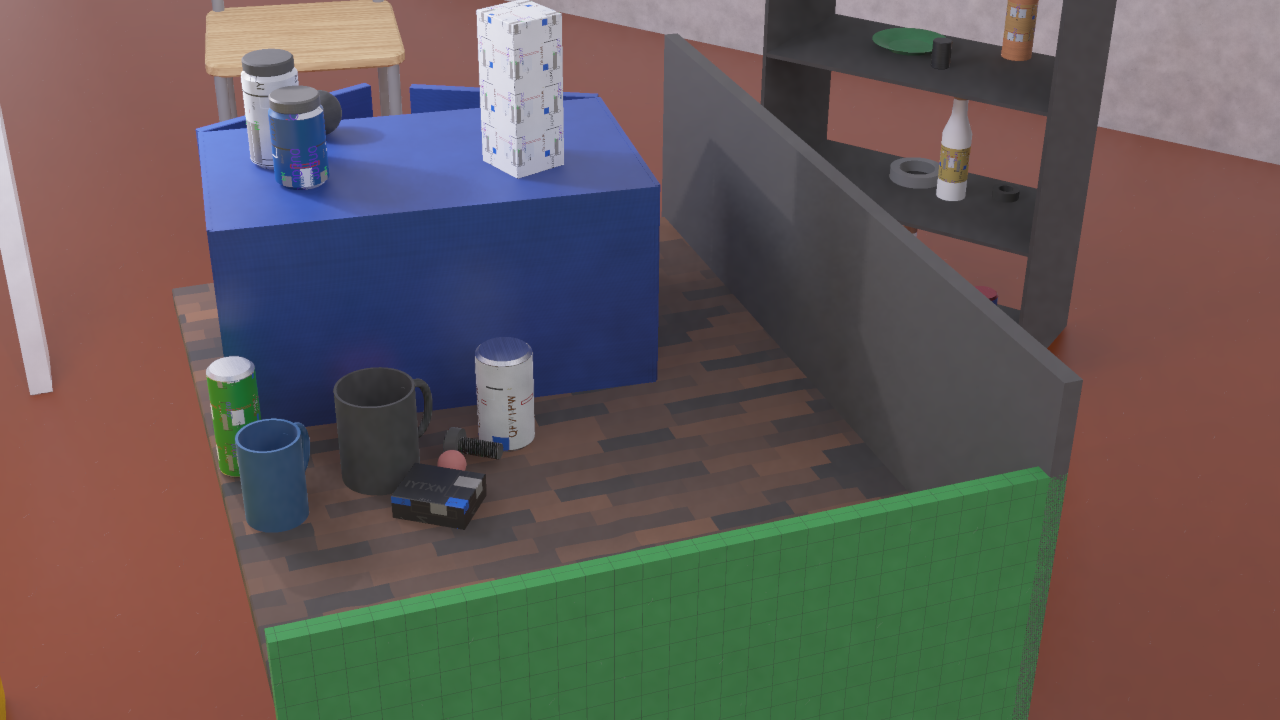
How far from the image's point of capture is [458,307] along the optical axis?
6.408 feet

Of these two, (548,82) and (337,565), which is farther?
(548,82)

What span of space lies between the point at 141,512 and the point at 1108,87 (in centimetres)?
287.7

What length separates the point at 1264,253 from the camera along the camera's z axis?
12.781 ft

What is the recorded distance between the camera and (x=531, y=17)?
189.0cm

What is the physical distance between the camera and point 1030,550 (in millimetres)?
1613

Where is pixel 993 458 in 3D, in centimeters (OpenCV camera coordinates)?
(35.8, 10.0, 167.1)

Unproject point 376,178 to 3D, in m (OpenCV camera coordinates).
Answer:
(-0.313, -0.215, 1.958)

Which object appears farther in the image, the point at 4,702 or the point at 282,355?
the point at 4,702

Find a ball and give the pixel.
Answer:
(452,460)

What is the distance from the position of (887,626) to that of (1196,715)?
3.693 ft

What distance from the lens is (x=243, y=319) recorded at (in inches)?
74.37

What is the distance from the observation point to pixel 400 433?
1.827 metres

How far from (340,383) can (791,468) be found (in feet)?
1.716

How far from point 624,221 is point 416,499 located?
41.9 centimetres

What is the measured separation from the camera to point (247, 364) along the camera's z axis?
183.8cm

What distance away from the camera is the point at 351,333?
6.343 feet

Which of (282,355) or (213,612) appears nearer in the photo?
(282,355)
